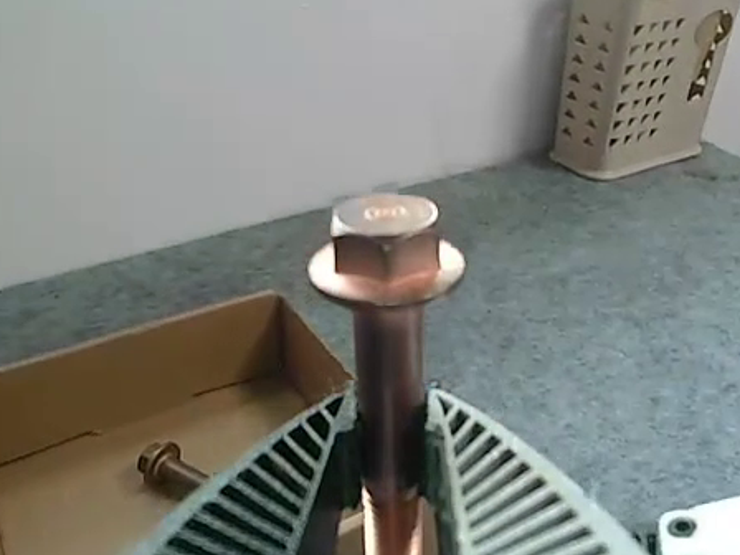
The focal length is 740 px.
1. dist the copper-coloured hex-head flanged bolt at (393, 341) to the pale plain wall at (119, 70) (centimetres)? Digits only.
39.6
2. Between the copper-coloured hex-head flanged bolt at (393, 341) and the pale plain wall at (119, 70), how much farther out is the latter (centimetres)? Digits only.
34.2
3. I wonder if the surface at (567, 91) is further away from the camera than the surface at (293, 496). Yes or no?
yes
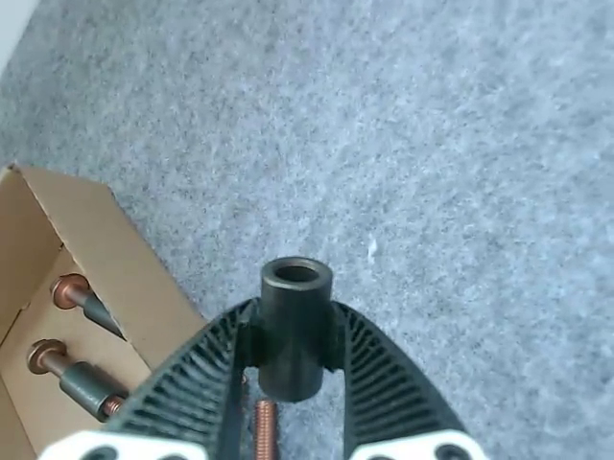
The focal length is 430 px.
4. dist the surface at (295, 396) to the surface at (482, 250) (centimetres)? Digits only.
8.8
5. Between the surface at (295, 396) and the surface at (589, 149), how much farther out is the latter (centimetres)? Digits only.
3.0
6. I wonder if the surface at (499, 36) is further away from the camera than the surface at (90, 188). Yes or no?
no
